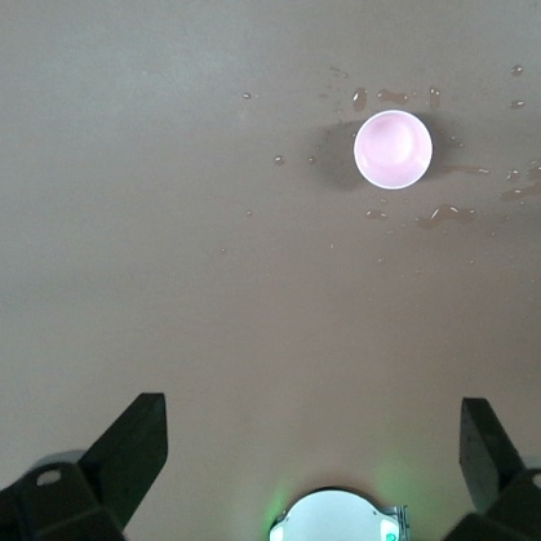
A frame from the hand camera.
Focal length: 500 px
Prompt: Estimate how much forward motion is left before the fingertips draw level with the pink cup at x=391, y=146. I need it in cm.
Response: 39.4 cm or so.

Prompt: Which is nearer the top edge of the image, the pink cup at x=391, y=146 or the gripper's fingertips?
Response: The pink cup at x=391, y=146 is nearer the top of the image than the gripper's fingertips.

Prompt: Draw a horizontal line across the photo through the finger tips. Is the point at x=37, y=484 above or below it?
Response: In the photo, the point at x=37, y=484 is below the finger tips.

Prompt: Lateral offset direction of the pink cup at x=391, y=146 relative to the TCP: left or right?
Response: Going by the photo, right.

